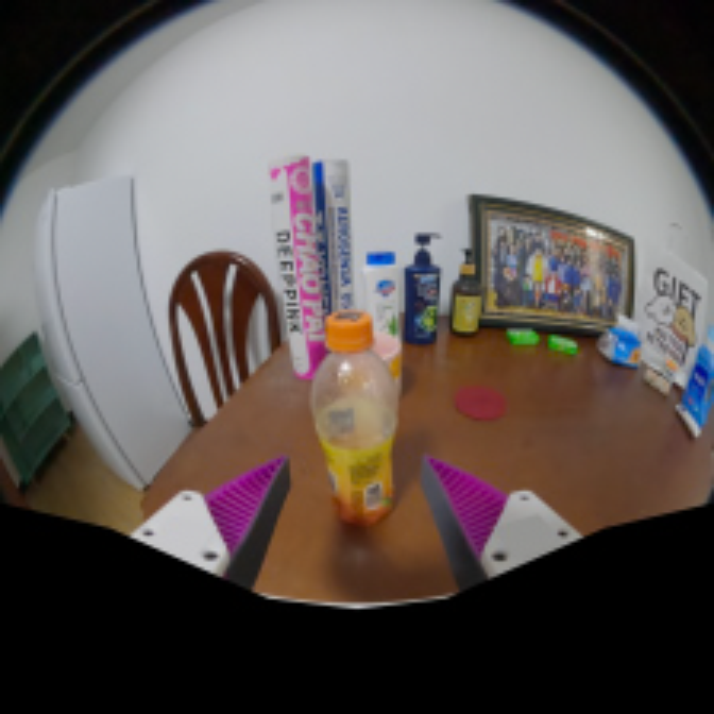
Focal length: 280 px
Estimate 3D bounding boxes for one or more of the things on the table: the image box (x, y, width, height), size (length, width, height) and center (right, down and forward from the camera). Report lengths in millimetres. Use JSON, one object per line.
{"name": "plastic bottle with orange cap", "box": [312, 309, 86, 217], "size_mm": [56, 34, 211], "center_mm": [2, 77, 211]}

